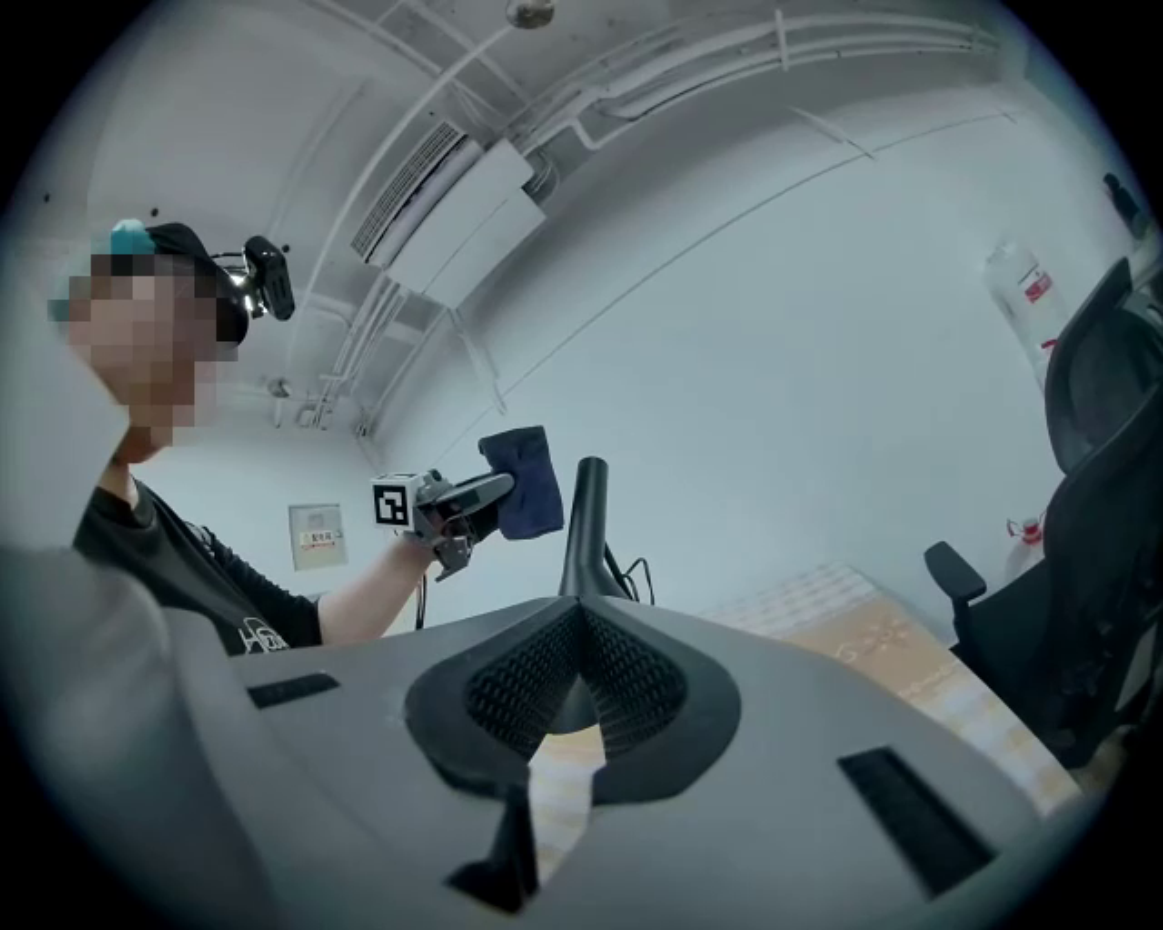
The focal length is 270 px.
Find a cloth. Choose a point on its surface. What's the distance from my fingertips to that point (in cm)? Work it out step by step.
Where the fingertips would meet: at (563, 590), depth ≈ 10.7 cm
Cloth: at (531, 511), depth ≈ 36.5 cm
Ahead = object depth − fingertip depth = 36.5 − 10.7 = 25.8 cm
Right of the fingertips ≈ -5.9 cm
Down from the fingertips ≈ 1.5 cm
Straight-line distance = √(ahead² + right² + down²) = √(25.8² + (-5.9)² + 1.5²) = 26.5 cm
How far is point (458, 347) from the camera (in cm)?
190.5
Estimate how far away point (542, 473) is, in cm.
37.1
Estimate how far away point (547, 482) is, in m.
0.376
